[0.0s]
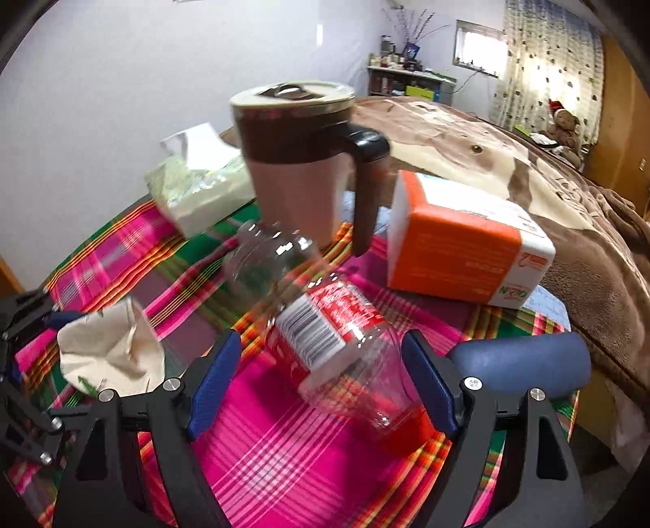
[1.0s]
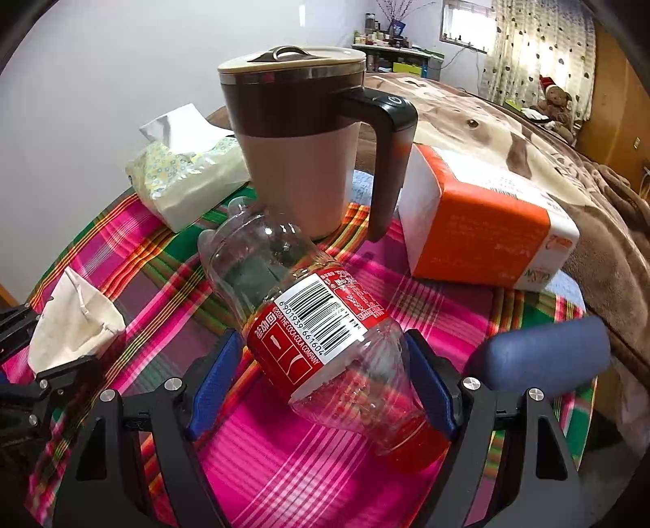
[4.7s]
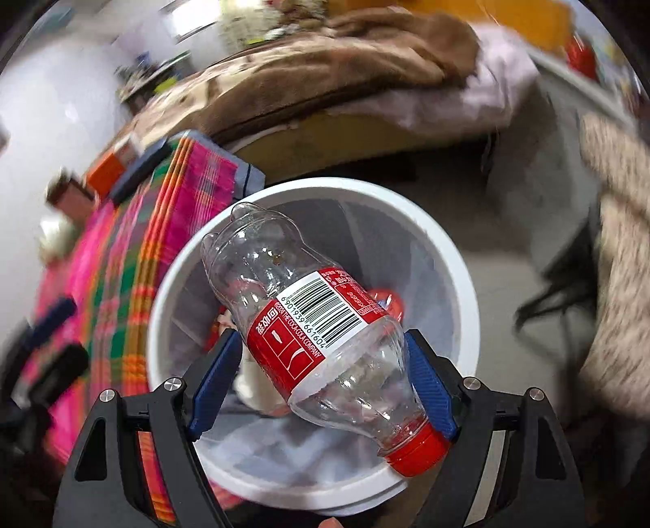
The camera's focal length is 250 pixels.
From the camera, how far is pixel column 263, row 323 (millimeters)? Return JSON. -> {"answer_mm": 91}
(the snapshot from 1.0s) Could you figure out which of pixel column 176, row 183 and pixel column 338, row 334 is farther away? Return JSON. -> {"answer": "pixel column 176, row 183"}
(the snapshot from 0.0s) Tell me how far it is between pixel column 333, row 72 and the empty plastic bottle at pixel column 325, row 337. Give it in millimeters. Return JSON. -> {"answer_mm": 2040}
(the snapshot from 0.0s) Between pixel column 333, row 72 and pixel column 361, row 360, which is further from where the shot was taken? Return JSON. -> {"answer": "pixel column 333, row 72"}
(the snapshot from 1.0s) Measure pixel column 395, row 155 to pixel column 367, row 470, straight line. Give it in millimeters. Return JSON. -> {"answer_mm": 178}
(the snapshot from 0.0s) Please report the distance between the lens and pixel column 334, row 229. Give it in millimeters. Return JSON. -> {"answer_mm": 218}
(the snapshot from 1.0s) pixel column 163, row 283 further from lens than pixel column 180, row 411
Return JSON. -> {"answer": true}
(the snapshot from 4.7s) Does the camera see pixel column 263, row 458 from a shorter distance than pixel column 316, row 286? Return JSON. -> {"answer": false}
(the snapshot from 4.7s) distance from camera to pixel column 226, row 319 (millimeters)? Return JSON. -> {"answer_mm": 198}
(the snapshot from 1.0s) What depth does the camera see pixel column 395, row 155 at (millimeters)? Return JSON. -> {"answer_mm": 128}
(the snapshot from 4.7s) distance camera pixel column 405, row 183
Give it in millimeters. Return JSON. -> {"answer_mm": 814}
